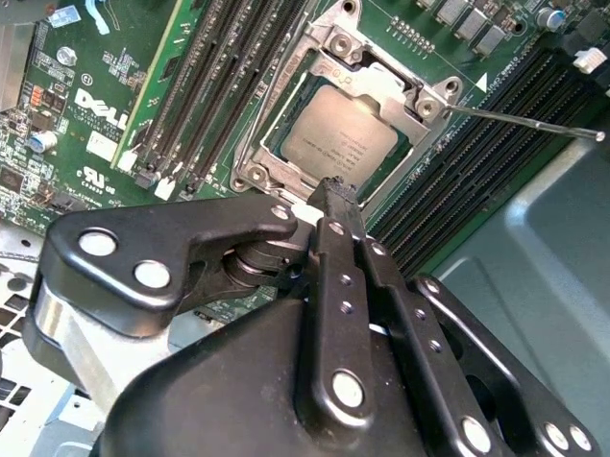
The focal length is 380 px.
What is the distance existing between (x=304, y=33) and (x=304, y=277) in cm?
10.7

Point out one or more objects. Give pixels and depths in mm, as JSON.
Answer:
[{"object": "brighter silver cpu cover", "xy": [420, 104], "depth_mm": 163}]

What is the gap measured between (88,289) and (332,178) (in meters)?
0.12

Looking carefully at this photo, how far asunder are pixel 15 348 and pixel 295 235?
21.5cm

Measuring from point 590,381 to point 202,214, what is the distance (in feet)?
0.43

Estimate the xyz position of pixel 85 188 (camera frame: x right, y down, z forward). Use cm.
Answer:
(-11.6, -2.1, 19.9)

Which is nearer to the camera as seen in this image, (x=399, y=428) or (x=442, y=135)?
(x=399, y=428)

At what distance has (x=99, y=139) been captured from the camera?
18.4 centimetres

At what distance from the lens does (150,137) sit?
0.576ft

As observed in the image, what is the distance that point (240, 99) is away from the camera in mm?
169

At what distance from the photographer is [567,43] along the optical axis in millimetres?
138

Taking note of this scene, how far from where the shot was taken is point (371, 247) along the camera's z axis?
4.92 inches

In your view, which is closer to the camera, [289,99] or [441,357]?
[441,357]

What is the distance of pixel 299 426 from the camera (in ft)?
0.20

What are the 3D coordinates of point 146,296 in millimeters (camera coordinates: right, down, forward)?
(-27, 12, 65)

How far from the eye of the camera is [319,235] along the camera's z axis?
0.367 ft

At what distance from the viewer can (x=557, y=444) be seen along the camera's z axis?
7.9cm
